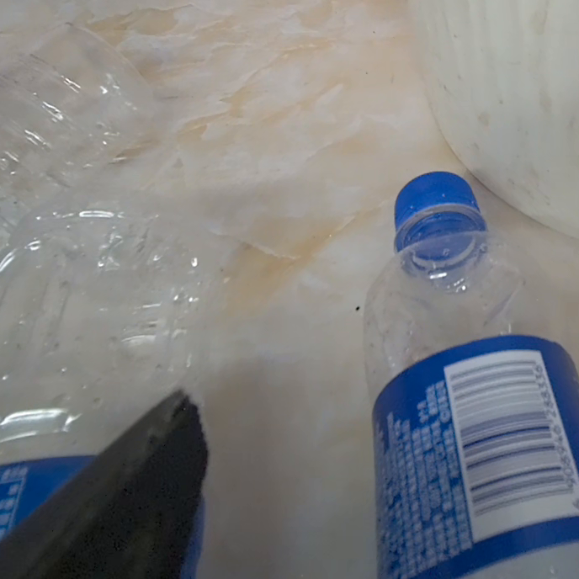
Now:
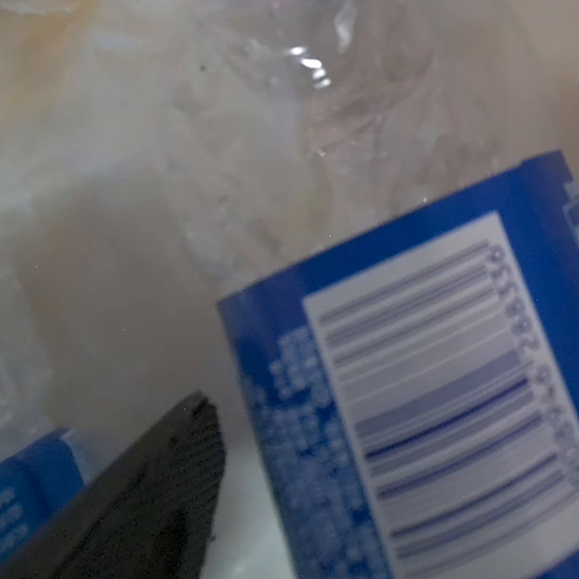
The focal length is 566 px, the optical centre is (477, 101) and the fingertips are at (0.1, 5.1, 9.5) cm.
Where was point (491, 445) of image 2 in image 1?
[526, 449]
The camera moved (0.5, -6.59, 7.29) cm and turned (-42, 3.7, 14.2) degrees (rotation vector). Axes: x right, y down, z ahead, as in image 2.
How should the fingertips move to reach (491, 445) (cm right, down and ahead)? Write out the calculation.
In image 1: (526, 449)
Lens distortion: small
Corrected for the turn = (526, 449) rotated by (42, -3.7, -14.2) degrees = (508, -15)
Shift in y = -15 - 445 = -460 px
Pixels from centre = -15 - 101 = -116 px
Depth = (focal length × move down - pixels from centre × move ahead) / shift = (566 × (-6.59) - (-116) × 7.29) / (-460) = (-3729.94 - (-845.64)) / (-460) = -2884.3 / (-460) = 6.3 cm
Right of the camera ≈ 0.2 cm
Down from the camera ≈ 3.6 cm
From the fingertips = (right, down, depth) - fingertips = (0.2, 3.6, 6.3) - (0.1, 5.1, 9.5) = (0.1, -1.5, -3.2) cm
Between the fingers? no
